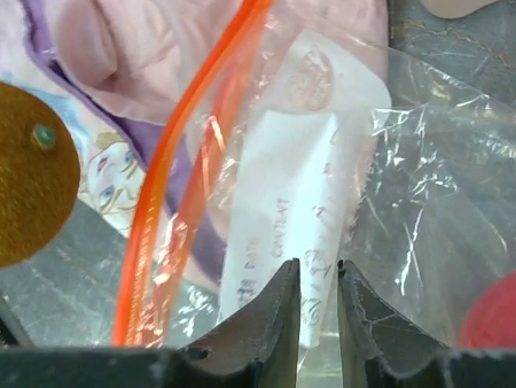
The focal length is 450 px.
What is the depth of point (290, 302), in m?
0.109
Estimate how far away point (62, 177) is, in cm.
13.8
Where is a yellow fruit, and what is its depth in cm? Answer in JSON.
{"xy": [18, 170], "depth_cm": 12.6}
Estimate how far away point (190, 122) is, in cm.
18.8
